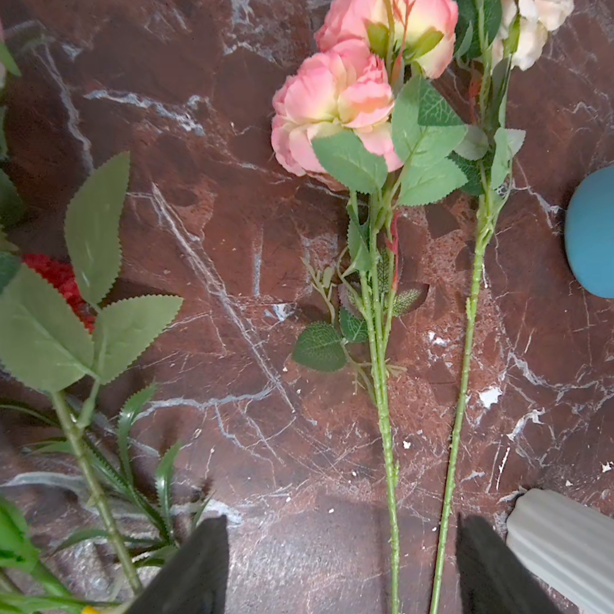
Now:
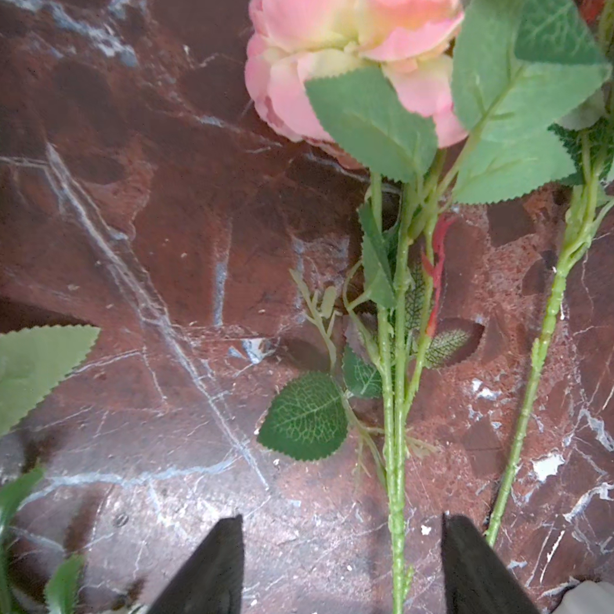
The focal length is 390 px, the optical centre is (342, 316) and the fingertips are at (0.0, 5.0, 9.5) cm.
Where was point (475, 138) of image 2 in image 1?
[408, 165]
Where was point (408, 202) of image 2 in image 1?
[373, 206]
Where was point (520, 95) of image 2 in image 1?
[428, 141]
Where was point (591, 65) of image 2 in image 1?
[457, 125]
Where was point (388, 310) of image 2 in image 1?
[367, 275]
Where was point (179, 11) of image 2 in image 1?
[227, 103]
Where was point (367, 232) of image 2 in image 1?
[352, 224]
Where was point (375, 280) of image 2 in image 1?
[358, 254]
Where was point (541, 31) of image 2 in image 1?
[429, 112]
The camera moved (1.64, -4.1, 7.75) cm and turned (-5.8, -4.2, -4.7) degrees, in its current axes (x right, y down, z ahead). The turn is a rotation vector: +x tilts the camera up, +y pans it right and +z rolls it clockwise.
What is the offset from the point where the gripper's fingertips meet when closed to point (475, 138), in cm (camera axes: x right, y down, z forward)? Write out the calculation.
In image 1: (408, 165)
Lens distortion: small, but non-square pixels can throw off triangulation
Estimated depth ~ 11.4 cm
Right of the camera ~ 3.9 cm
Down from the camera ~ -4.9 cm
From the fingertips = (right, down, depth) - fingertips = (3.9, -4.9, 11.4) - (0.0, 5.0, 9.5) = (3.9, -9.9, 1.9) cm
Is that point where the fingertips would close? no
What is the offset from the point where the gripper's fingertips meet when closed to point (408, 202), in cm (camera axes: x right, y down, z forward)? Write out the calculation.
In image 1: (373, 206)
Lens distortion: small, but non-square pixels can throw off triangulation
Estimated depth ~ 13.2 cm
Right of the camera ~ 2.2 cm
Down from the camera ~ -3.6 cm
From the fingertips = (right, down, depth) - fingertips = (2.2, -3.6, 13.2) - (0.0, 5.0, 9.5) = (2.2, -8.6, 3.7) cm
Is that point where the fingertips would close? no
